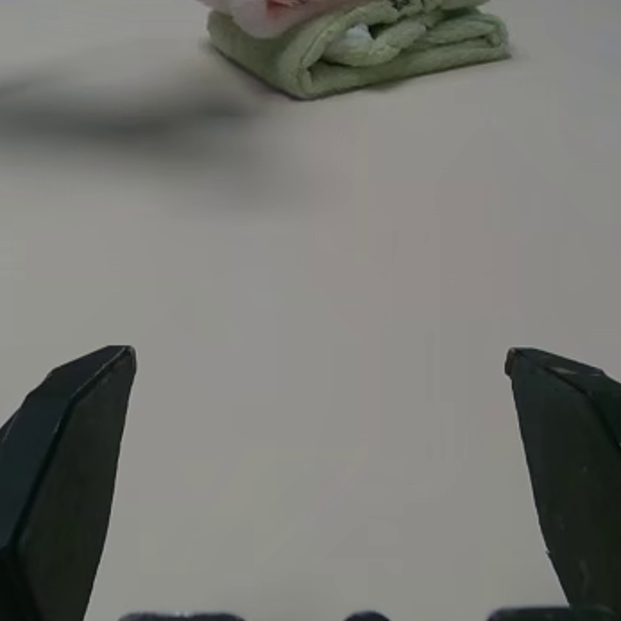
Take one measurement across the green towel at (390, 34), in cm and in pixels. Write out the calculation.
True size ≈ 18.2 cm
Edges: (233, 60), (498, 17)
Size in pixels = √((498 - 233)² + (60 - 17)²) = 268 px
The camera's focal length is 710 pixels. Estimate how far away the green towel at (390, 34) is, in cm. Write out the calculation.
Depth = focal length · true size / size in pixels = 710 · 18.2 / 268 = 48.2 cm
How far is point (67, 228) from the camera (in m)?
0.32
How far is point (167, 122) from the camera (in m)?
0.41
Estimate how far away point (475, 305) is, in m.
0.28
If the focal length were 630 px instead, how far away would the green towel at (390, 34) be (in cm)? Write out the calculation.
Depth = focal length · true size / size in pixels = 630 · 18.2 / 268 = 42.8 cm
